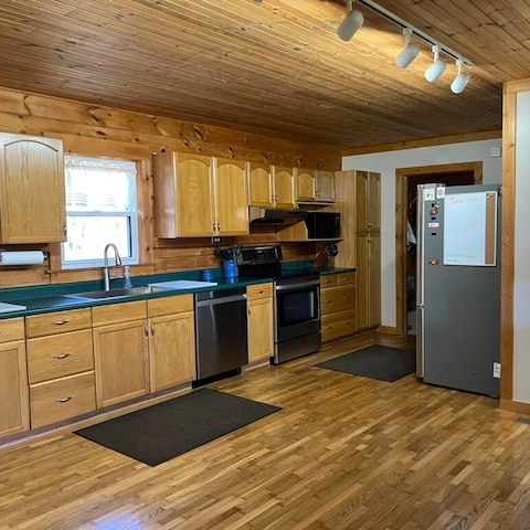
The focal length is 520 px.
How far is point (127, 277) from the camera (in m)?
4.430
